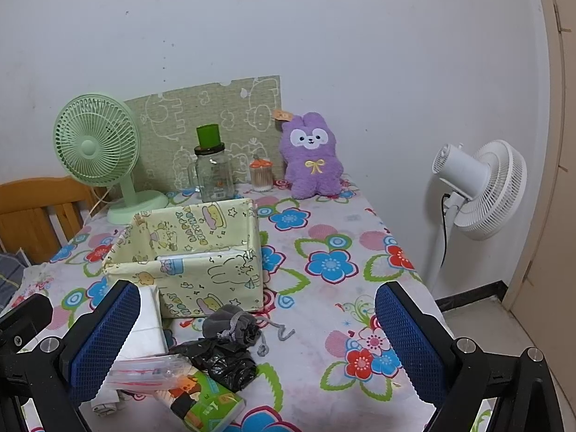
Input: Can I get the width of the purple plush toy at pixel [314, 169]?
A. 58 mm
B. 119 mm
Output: B
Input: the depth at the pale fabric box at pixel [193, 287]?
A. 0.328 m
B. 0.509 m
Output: A
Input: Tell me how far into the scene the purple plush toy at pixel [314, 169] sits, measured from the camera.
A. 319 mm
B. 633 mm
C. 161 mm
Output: B
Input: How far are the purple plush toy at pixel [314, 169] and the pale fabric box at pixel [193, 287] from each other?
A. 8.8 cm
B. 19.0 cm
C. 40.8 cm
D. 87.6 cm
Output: C
